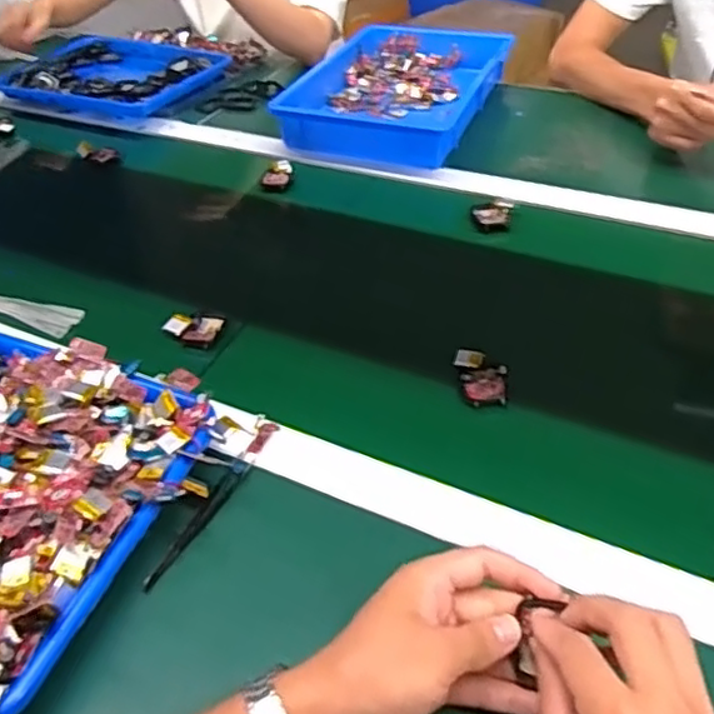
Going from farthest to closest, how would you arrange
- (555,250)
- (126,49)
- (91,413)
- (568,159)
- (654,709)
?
(126,49)
(568,159)
(555,250)
(91,413)
(654,709)

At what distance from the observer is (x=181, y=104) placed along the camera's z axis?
1003mm

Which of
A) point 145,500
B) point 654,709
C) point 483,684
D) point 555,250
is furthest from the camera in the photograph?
point 555,250

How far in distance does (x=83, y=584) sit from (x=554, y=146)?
714mm

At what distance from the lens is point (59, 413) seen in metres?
0.547

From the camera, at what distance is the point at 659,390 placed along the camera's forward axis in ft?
4.115

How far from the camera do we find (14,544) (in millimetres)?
481

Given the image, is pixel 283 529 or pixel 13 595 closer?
pixel 13 595

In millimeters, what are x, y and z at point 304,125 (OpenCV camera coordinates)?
(-66, -297, 893)

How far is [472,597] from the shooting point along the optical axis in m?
0.445

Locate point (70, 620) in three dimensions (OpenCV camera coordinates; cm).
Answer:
(-17.0, 14.9, 46.7)

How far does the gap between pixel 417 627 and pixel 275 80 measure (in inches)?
35.42

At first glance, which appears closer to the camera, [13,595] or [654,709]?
[654,709]

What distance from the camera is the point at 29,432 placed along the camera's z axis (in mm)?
528

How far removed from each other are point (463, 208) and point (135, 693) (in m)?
0.543

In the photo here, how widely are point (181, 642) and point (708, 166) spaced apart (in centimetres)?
85.4

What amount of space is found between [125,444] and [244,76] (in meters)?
0.750

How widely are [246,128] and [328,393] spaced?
542 millimetres

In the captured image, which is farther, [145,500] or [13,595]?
[145,500]

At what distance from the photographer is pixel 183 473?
53.9 centimetres

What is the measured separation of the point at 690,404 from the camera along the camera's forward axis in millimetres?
1219

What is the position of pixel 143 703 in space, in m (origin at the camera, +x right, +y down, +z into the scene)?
(-0.131, 0.202, 0.492)

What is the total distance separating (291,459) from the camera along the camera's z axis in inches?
23.07
